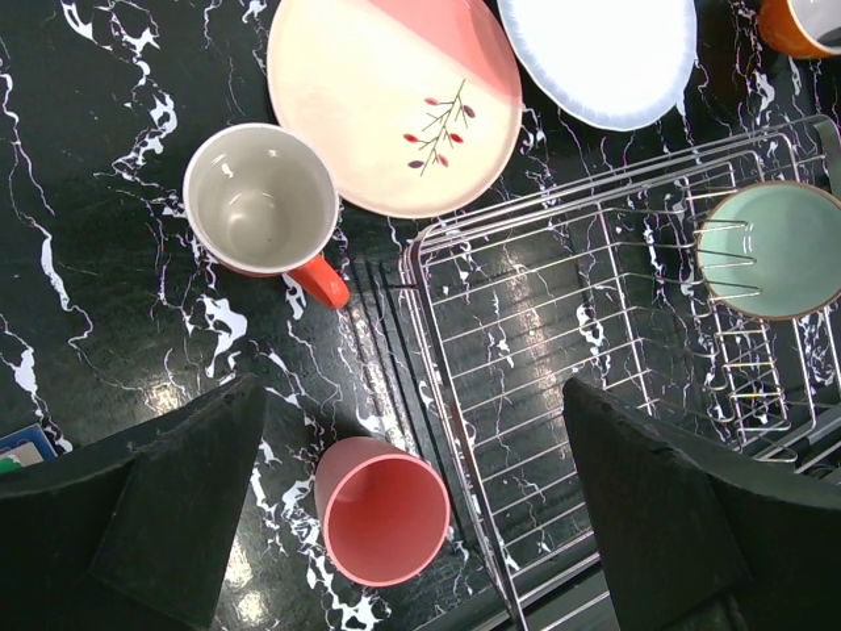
To move the orange mug at pixel (260, 197) closer to the middle of the picture, which way would it have to go, left or right?

right

Reading the picture as a north-up map, is the orange mug at pixel (260, 197) further north than the pink mug at pixel (381, 500)?

yes

A card covers exactly one half of the image, left or right. Which half must it be if the orange mug at pixel (260, 197) is showing?

right

